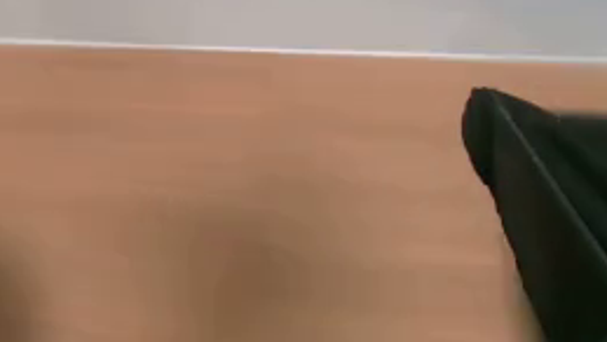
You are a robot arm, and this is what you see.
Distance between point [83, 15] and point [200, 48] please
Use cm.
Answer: 12 cm.
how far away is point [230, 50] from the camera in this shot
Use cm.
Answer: 77 cm.
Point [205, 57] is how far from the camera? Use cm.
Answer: 76 cm.
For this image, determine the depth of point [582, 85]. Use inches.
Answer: 29 in.
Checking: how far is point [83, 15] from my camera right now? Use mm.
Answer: 754 mm.
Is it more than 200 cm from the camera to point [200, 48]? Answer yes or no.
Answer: No.
